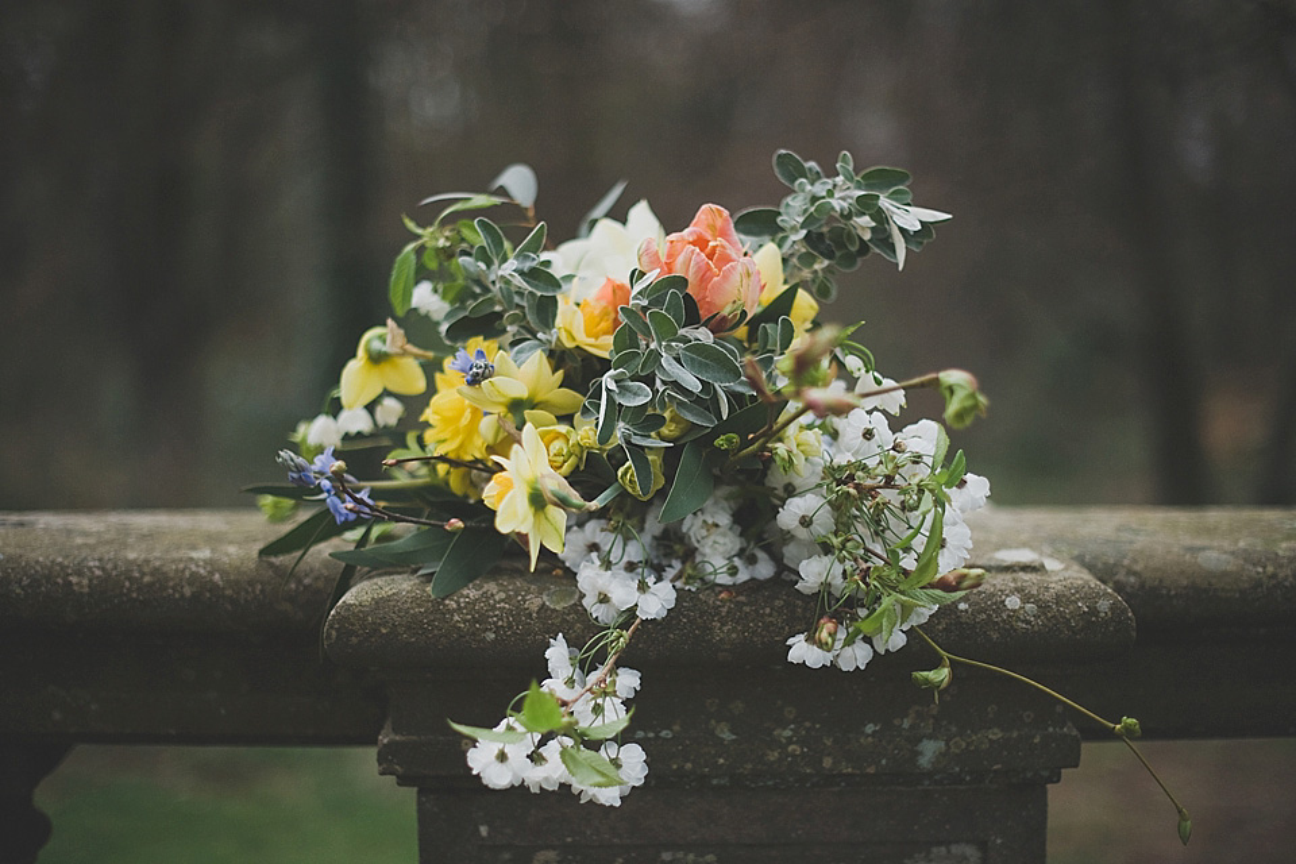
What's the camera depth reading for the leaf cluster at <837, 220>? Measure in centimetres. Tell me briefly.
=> Somewhere near 60.6 cm.
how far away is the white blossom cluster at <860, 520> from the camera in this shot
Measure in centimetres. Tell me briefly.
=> 50.7 cm, roughly.
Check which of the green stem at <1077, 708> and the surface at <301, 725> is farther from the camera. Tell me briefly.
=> The surface at <301, 725>, by depth.
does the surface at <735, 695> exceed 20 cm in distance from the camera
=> yes
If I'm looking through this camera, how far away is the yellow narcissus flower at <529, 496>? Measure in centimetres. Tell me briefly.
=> Looks like 47.6 cm.
